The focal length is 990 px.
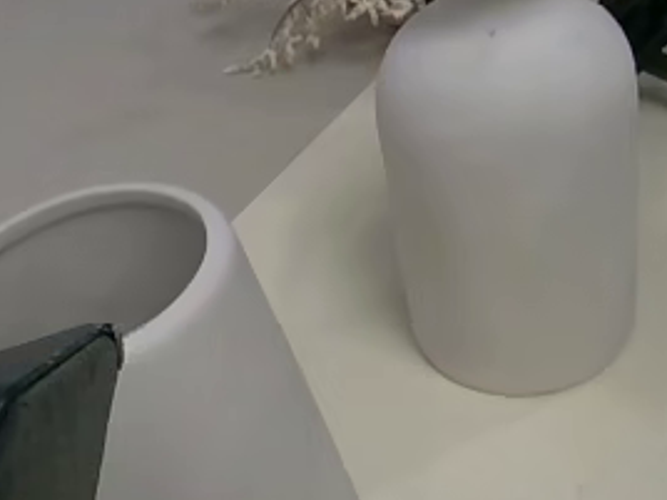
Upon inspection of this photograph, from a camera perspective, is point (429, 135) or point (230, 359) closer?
point (230, 359)

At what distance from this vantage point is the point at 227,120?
0.50 meters

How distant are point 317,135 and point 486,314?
0.20 meters

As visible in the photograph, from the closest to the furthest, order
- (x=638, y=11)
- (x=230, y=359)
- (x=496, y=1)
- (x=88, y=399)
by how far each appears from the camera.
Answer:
(x=88, y=399)
(x=230, y=359)
(x=496, y=1)
(x=638, y=11)

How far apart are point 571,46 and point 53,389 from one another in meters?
0.21

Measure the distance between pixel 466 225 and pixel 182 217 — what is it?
0.363 ft

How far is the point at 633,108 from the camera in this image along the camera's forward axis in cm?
28.0

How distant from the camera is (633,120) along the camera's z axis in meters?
0.28

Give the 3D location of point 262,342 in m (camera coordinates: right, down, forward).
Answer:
(-0.013, 0.018, 0.186)

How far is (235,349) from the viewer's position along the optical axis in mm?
177

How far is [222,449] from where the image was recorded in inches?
6.91

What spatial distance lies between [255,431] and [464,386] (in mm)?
157

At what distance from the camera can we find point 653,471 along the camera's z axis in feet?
0.95

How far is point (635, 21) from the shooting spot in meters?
0.40

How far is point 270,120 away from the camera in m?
0.49

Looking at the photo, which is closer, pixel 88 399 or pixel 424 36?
pixel 88 399

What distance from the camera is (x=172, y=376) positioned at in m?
0.17

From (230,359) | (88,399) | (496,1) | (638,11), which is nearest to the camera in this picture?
(88,399)

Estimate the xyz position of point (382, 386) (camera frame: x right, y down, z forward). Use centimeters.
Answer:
(1.7, 4.7, 33.8)

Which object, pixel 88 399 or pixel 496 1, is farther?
pixel 496 1

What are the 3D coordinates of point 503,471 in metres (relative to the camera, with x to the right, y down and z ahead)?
(0.053, 0.068, 0.300)

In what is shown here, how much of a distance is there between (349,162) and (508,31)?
199mm

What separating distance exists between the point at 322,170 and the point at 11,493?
38.2cm
